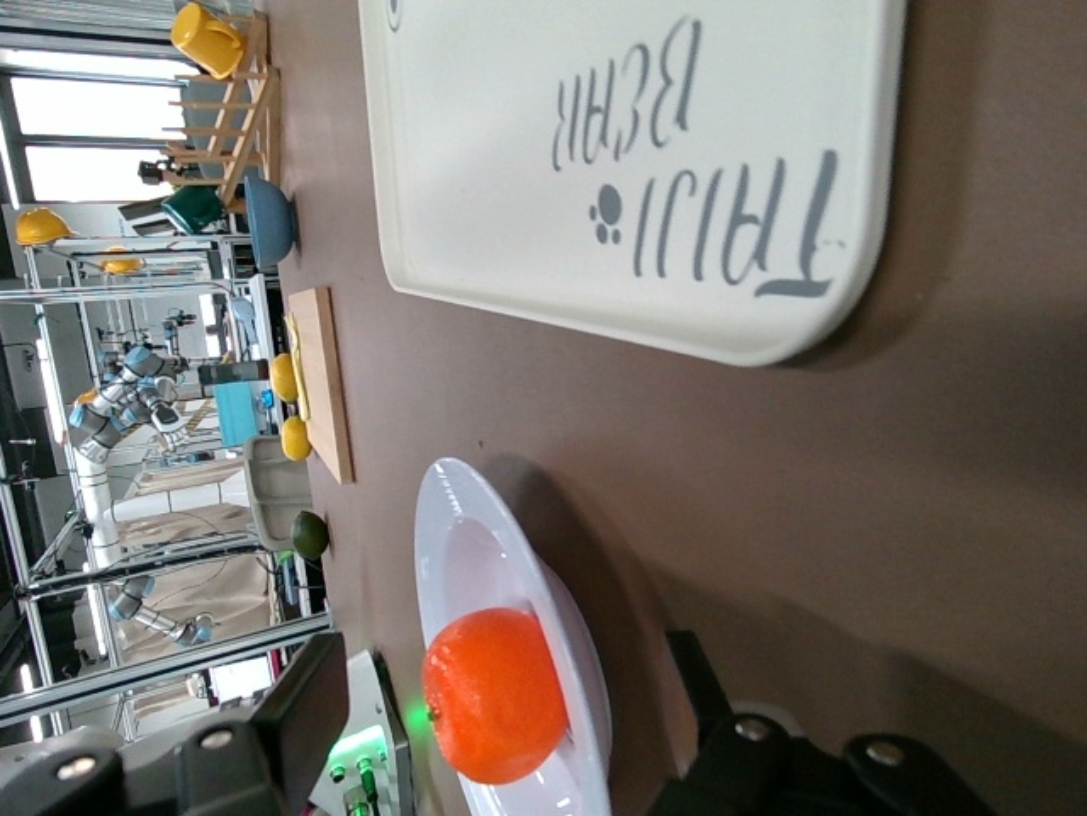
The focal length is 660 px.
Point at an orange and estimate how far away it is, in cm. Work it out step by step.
Position in the image: (493, 689)
Edges: (471, 614), (517, 780)
Span in pixels = √((517 - 471)² + (780 - 614)²) = 172 px
Physical span ≈ 7.0 cm
Distance = focal length · physical span / span in pixels = 660 · 7.0 / 172 = 26.9 cm
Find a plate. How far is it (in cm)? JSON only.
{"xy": [478, 561], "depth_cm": 34.7}
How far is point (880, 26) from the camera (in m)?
0.121
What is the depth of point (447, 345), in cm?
39.8
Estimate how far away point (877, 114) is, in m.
0.124
